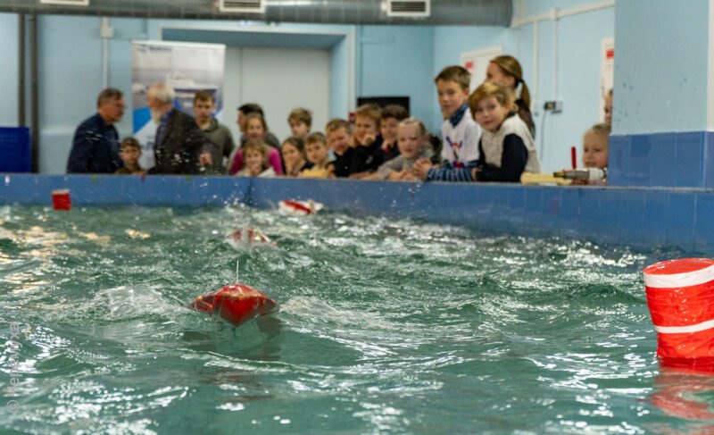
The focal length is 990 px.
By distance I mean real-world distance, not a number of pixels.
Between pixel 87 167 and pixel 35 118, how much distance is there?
445 centimetres

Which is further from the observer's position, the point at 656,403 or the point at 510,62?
the point at 510,62

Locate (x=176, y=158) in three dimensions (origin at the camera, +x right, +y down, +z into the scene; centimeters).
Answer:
(-162, -53, 887)

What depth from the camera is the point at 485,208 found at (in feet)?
18.0

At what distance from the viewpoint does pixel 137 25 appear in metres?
12.9

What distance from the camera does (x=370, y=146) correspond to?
25.9ft

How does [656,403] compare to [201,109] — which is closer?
[656,403]

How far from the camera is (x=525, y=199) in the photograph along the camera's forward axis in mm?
5125

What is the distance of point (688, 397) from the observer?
6.27 ft

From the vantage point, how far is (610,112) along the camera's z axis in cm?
638

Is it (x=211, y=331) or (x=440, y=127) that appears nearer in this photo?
(x=211, y=331)

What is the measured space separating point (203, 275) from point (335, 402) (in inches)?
76.5

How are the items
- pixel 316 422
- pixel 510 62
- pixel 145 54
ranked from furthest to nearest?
pixel 145 54
pixel 510 62
pixel 316 422

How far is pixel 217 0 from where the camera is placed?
9.69 m

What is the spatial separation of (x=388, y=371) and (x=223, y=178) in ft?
20.0

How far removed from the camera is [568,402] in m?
1.90

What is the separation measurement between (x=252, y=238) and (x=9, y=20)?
363 inches

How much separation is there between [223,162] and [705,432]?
790 cm

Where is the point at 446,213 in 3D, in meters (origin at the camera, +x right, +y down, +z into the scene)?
(0.53, -0.02, 5.88)

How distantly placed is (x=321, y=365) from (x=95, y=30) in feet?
37.4

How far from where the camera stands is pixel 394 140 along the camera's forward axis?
7.75 meters

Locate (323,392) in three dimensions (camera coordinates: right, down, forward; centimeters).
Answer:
(-7, 35, 197)

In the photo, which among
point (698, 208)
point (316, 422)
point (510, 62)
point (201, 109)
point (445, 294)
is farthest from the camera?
point (201, 109)
